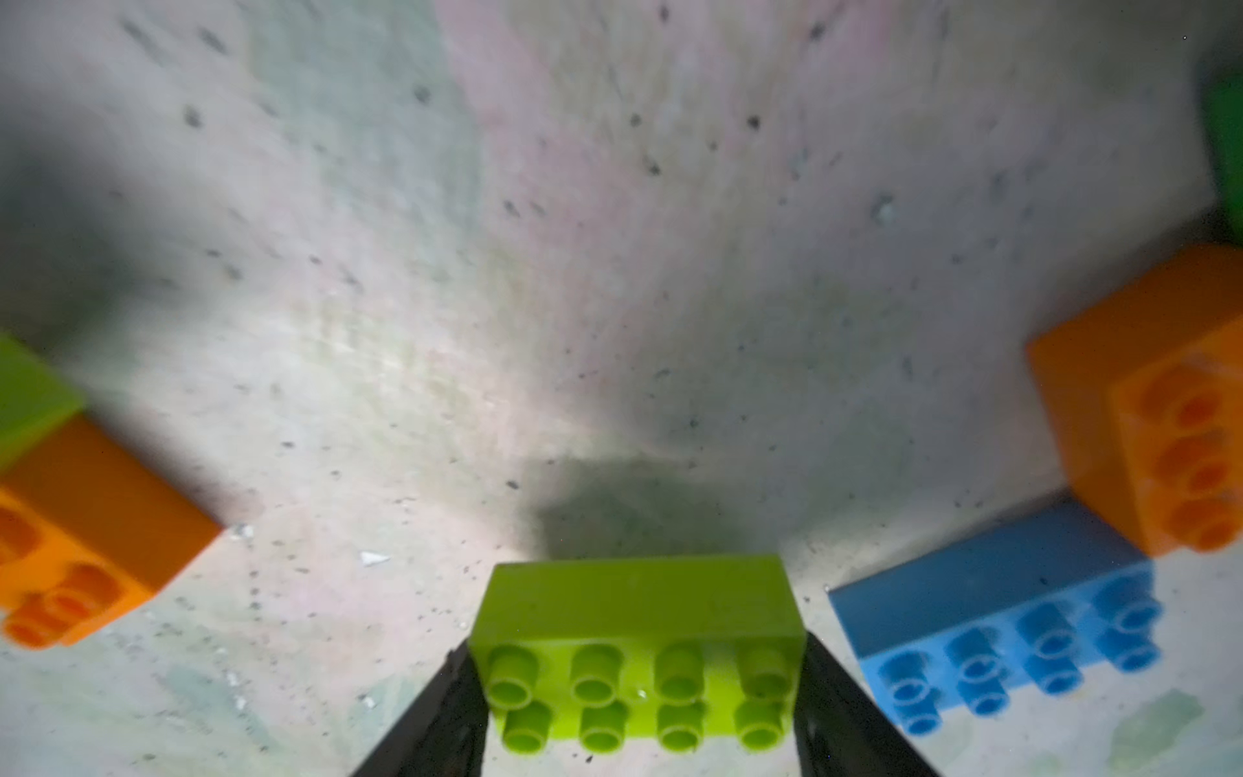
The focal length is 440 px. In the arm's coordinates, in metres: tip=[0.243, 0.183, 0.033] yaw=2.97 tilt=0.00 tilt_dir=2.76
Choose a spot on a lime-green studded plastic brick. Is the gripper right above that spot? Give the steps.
Lime-green studded plastic brick: pixel (639, 599)
Spot straight below the gripper: (629, 650)
Gap right in the picture: about 0.002 m
Gap up in the picture: about 0.019 m
Picture right, in the arm's axes = (cos(yaw), sin(yaw)) = (cos(2.97), sin(2.97)) = (-0.985, 0.171)
Picture up, in the arm's axes = (-sin(yaw), cos(yaw)) = (-0.171, -0.985)
Move = gap right * picture right + gap up * picture up = 0.002 * (-0.985, 0.171) + 0.019 * (-0.171, -0.985) = (-0.005, -0.018) m
Goal = tip + move = (0.243, 0.183) + (-0.005, -0.018) = (0.238, 0.165) m
Length of the move = sqrt((-0.005)^2 + (-0.018)^2) = 0.019 m
Lined up (within 0.02 m)? 0.019 < 0.02, so yes
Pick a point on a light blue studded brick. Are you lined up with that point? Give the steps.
Light blue studded brick: pixel (1010, 605)
Spot straight below the gripper: (629, 650)
Gap right in the picture: about 0.086 m
Gap up in the picture: about 0.005 m
Picture right, in the arm's axes = (cos(yaw), sin(yaw)) = (cos(2.97), sin(2.97)) = (-0.985, 0.171)
Picture up, in the arm's axes = (-sin(yaw), cos(yaw)) = (-0.171, -0.985)
Move = gap right * picture right + gap up * picture up = 0.086 * (-0.985, 0.171) + 0.005 * (-0.171, -0.985) = (-0.086, 0.010) m
Goal = tip + move = (0.243, 0.183) + (-0.086, 0.010) = (0.157, 0.193) m
Length of the move = sqrt((-0.086)^2 + 0.010^2) = 0.087 m
Lined up (within 0.02 m)? 0.087 >= 0.02, so no
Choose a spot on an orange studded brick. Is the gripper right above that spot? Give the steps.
Orange studded brick: pixel (1144, 403)
Spot straight below the gripper: (629, 650)
Gap right in the picture: about 0.087 m
Gap up in the picture: about 0.056 m
Picture right, in the arm's axes = (cos(yaw), sin(yaw)) = (cos(2.97), sin(2.97)) = (-0.985, 0.171)
Picture up, in the arm's axes = (-sin(yaw), cos(yaw)) = (-0.171, -0.985)
Move = gap right * picture right + gap up * picture up = 0.087 * (-0.985, 0.171) + 0.056 * (-0.171, -0.985) = (-0.095, -0.040) m
Goal = tip + move = (0.243, 0.183) + (-0.095, -0.040) = (0.148, 0.143) m
Length of the move = sqrt((-0.095)^2 + (-0.040)^2) = 0.103 m
Lined up (within 0.02 m)? 0.103 >= 0.02, so no
